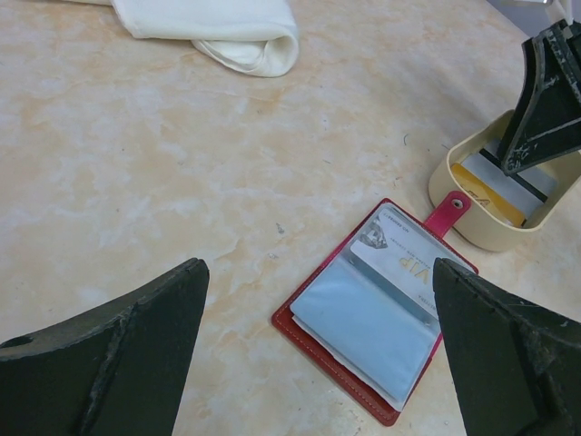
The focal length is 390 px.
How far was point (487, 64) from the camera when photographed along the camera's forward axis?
1.805 feet

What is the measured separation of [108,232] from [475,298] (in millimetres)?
249

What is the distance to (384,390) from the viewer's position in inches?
9.55

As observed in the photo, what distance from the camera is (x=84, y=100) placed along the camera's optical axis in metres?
0.343

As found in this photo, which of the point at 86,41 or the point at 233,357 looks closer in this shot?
the point at 233,357

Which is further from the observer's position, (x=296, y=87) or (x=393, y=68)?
(x=393, y=68)

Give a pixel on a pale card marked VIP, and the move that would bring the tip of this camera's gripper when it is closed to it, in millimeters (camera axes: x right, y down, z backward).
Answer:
(399,259), offset (74, 13, -150)

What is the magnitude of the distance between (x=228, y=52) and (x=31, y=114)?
0.185m

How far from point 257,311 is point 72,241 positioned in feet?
0.432

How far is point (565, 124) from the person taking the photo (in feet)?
1.032

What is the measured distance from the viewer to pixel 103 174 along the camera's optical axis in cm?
30.5

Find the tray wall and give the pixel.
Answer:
(481, 238)

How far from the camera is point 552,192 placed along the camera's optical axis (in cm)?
39.8

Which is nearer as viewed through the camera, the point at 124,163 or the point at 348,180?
the point at 124,163

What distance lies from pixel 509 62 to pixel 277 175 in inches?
18.22

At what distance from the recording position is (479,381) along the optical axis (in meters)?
0.103

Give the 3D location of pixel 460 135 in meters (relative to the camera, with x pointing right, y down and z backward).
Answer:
(0.195, -0.094, -0.435)

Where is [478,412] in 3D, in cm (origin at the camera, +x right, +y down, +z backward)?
(5.2, 5.3, -10.3)

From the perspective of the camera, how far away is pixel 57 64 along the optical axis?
0.359 metres
